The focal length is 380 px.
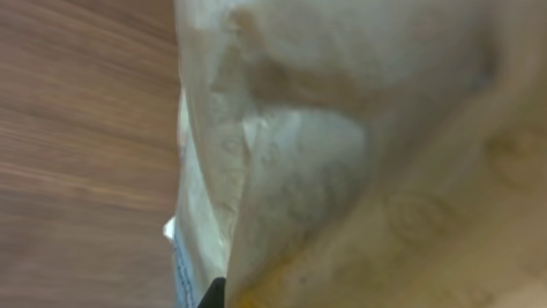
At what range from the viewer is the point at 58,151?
25.4 cm

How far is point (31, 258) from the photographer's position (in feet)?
0.75

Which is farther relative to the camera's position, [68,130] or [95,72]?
[95,72]

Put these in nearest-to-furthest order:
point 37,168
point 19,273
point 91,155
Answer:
1. point 19,273
2. point 37,168
3. point 91,155

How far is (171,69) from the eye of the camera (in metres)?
0.33

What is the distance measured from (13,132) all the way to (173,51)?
150 mm

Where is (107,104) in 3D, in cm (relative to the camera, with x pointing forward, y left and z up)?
(28.5, 13.1, 3.9)

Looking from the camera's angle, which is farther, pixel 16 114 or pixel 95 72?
pixel 95 72

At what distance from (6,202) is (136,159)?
93 mm

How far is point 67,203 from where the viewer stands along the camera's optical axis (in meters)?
0.25

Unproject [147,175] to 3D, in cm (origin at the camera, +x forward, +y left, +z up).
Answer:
(28.9, 10.1, -1.7)

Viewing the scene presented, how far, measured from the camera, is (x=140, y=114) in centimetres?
29.9

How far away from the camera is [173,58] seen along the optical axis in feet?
1.08

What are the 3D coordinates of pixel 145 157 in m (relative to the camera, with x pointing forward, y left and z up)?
(0.292, 0.103, -0.003)

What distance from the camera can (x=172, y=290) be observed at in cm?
27.9

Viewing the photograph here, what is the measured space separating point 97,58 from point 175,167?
0.11m

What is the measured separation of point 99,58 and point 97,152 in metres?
0.08

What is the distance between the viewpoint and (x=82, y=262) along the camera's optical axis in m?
0.25

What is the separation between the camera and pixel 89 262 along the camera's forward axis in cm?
24.9

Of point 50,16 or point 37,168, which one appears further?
point 50,16

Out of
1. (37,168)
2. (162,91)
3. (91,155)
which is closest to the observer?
(37,168)

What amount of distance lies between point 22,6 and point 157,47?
0.347 ft

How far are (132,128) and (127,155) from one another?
2.3 centimetres
